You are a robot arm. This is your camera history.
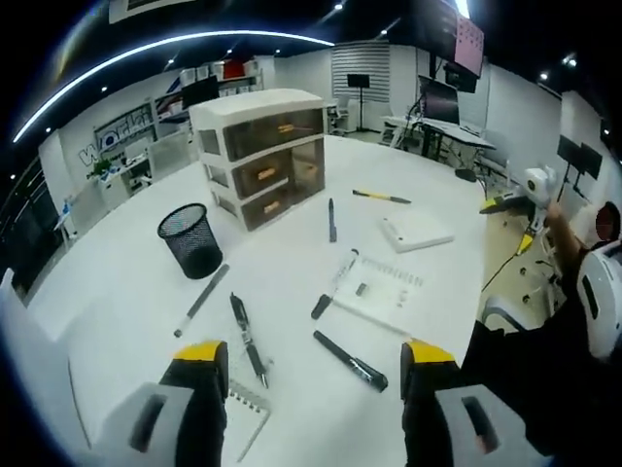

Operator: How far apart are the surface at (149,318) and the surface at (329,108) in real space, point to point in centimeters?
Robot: 449.6 cm.
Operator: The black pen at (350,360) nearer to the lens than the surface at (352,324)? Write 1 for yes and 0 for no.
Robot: 1
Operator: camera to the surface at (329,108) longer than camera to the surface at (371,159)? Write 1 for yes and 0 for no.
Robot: 1
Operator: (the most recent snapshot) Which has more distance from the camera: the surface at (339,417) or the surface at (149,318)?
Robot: The surface at (149,318).
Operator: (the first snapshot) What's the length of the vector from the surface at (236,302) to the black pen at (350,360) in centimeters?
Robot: 16.3 cm.
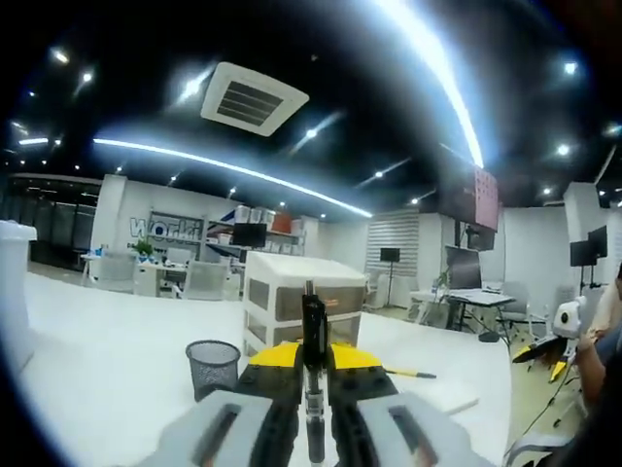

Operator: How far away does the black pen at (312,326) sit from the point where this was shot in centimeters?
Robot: 10.7 cm.
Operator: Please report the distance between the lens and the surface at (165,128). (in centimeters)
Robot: 210.7 cm.
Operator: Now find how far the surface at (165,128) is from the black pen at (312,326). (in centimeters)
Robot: 357.4 cm.
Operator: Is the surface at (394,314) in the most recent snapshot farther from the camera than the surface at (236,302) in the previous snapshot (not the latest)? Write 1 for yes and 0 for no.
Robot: 1
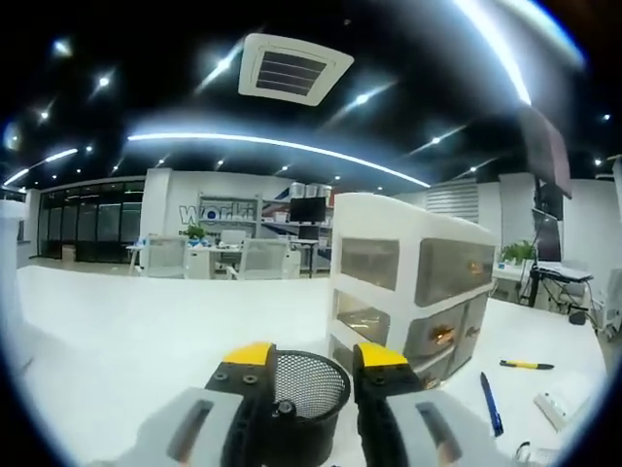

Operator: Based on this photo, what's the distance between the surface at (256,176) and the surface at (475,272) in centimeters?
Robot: 536.0 cm.
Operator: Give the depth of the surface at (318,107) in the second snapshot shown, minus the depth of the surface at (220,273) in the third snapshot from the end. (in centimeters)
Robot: 174.9 cm.
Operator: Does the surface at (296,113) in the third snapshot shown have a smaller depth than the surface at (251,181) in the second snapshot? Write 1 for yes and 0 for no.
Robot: 1
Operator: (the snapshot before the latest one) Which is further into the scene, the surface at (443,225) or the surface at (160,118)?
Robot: The surface at (443,225).
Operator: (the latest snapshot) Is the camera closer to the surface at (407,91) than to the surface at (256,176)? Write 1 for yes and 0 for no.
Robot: 1
